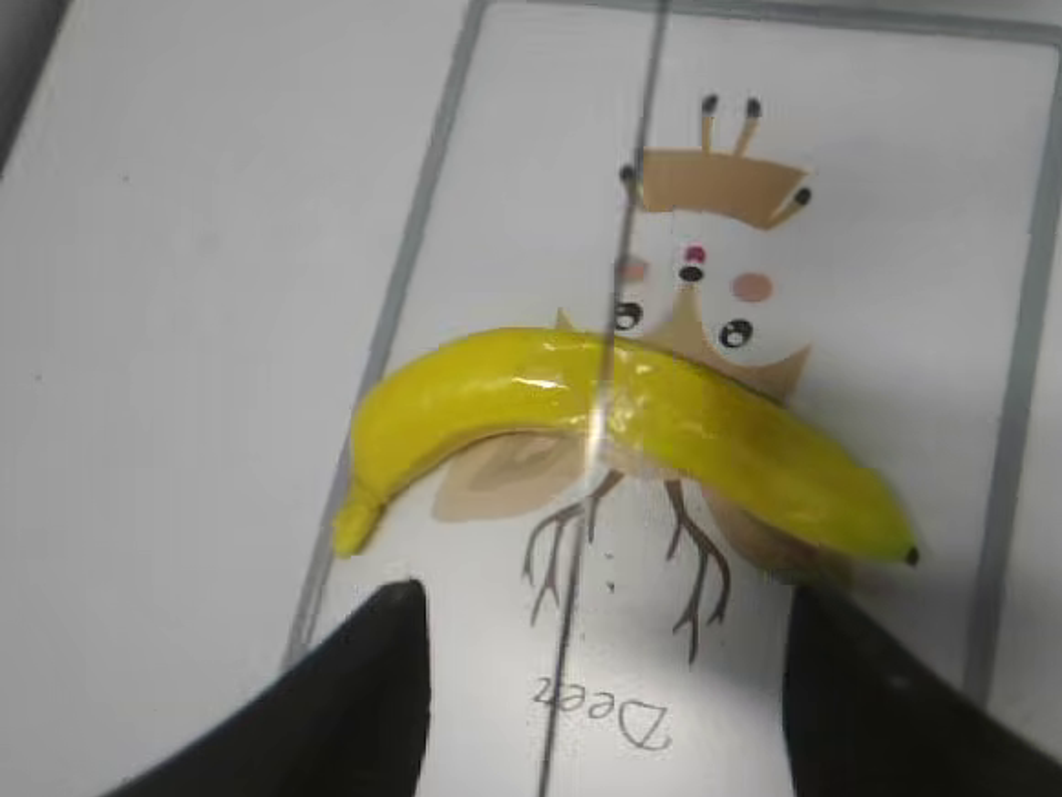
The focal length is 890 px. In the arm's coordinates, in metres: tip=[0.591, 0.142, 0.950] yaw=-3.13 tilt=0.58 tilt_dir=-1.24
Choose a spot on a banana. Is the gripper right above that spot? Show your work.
Banana: pixel (494, 382)
Where the gripper would land: (705, 612)
Offset right in the image ≈ -0.061 m
Offset up in the image ≈ 0.070 m
Image right, in the arm's axes = (cos(yaw), sin(yaw)) = (cos(-3.13), sin(-3.13)) = (-1.000, -0.012)
Image up, in the arm's axes = (-sin(yaw), cos(yaw)) = (0.012, -1.000)
Move = offset right × image right + offset up × image up = -0.061 × (-1.000, -0.012) + 0.070 × (0.012, -1.000) = (0.062, -0.069) m
New position = tip + move = (0.591, 0.142) + (0.062, -0.069) = (0.653, 0.073) m
Length of the move = √(0.062² + (-0.069)²) = 0.093 m
Lined up (within 0.02 m)? 0.093 ≥ 0.02, so no
